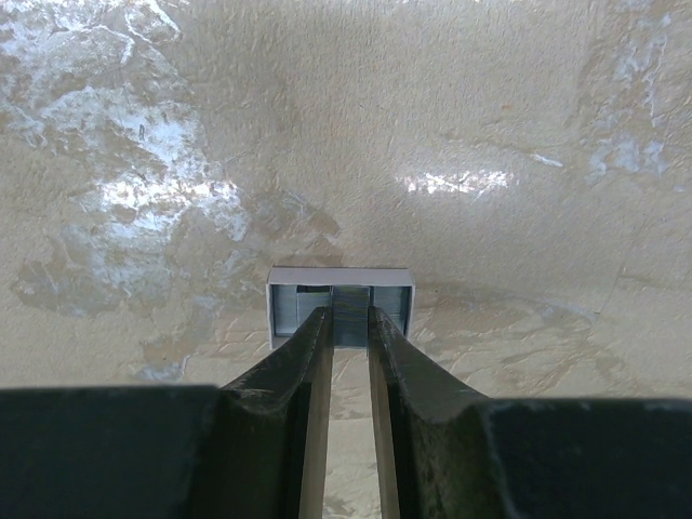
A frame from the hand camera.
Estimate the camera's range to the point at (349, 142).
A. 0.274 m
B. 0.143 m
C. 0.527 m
B
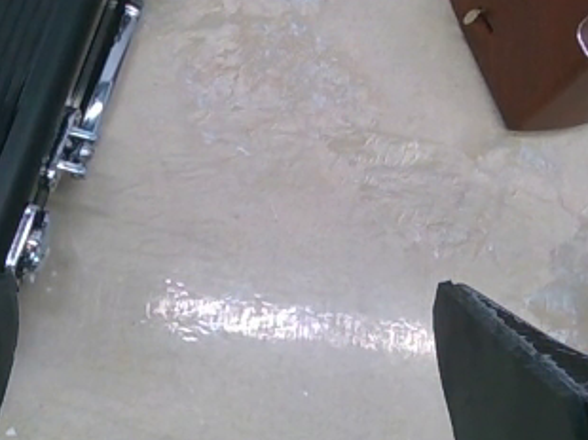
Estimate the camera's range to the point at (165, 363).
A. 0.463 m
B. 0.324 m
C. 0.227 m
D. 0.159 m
B
